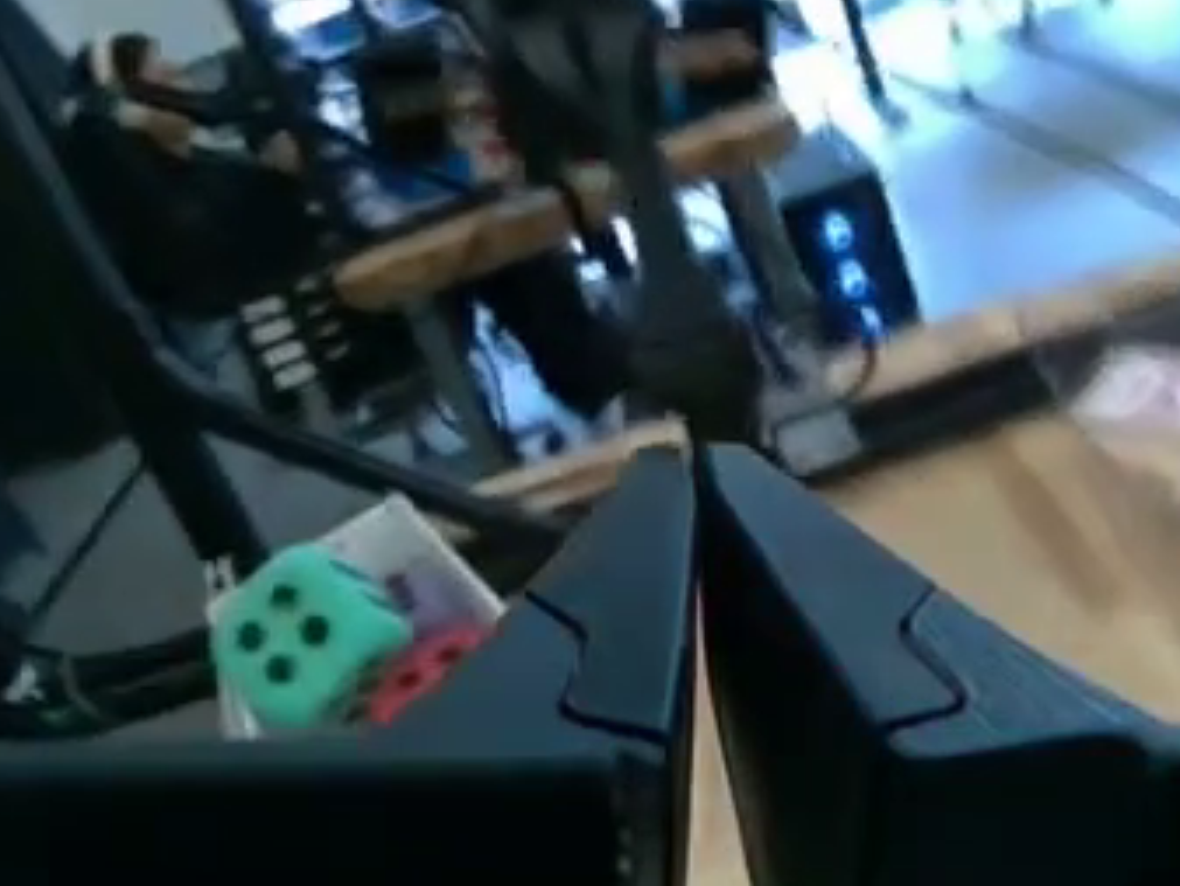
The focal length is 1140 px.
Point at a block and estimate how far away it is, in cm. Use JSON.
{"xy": [309, 625], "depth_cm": 61.3}
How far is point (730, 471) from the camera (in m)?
0.097
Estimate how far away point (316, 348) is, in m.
1.976
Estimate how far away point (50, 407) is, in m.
3.756
